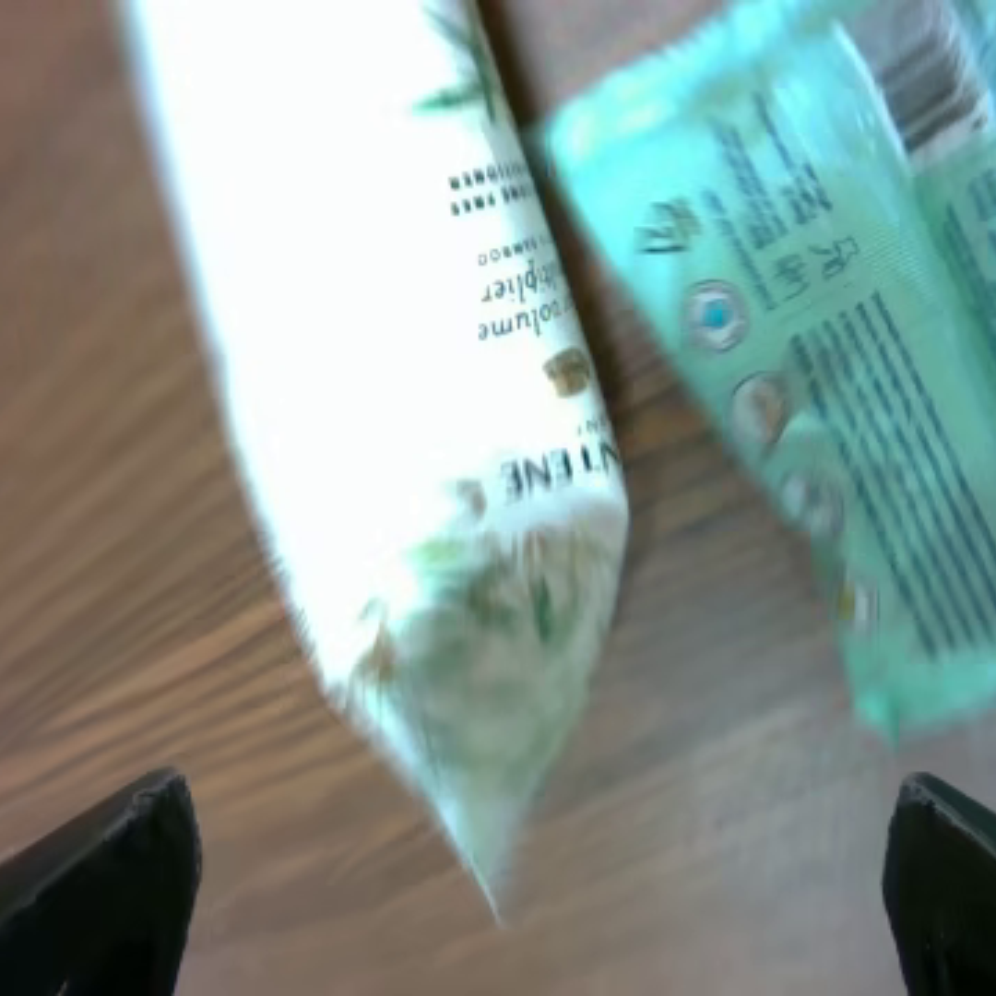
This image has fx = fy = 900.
Please tell me how far I should go up or down in the gripper's frame to center on the green packet seen at <861, 219>.
Up 52 mm
Determine whether the green packet seen at <861, 219> is positioned to the right of the gripper in the frame.
Yep
How far does the hand need to go straight ahead to be even with the green packet seen at <861, 219>?
75 mm
